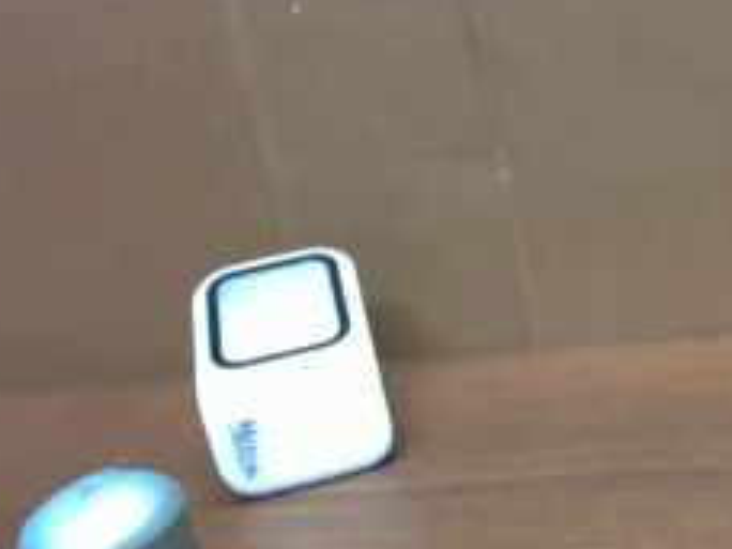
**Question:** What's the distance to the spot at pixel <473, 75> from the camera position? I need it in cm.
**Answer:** I'd say 60.6 cm.

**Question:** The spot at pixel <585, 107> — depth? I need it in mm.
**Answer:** About 588 mm from the camera.

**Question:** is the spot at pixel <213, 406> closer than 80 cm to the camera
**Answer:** yes

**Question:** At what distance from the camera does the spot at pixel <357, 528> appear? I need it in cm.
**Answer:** 49.6 cm.

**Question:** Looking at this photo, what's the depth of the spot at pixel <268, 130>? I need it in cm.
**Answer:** The depth is 66.6 cm.

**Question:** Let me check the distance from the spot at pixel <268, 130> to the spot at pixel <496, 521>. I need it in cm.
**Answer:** My estimate is 30.1 cm.

